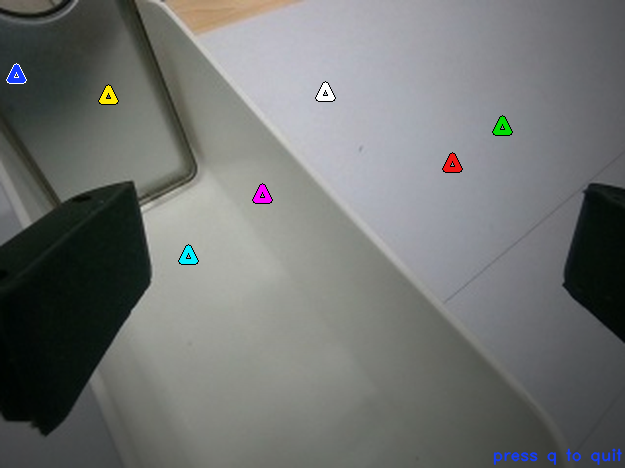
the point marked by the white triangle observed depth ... 0.333m
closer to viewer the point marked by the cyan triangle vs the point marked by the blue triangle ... The point marked by the blue triangle
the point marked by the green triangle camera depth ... 0.325m
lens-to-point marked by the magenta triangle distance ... 0.210m
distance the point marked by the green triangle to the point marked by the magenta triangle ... 0.218m
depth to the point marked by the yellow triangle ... 0.226m
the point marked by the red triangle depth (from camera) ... 0.298m
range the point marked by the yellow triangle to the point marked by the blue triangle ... 0.040m
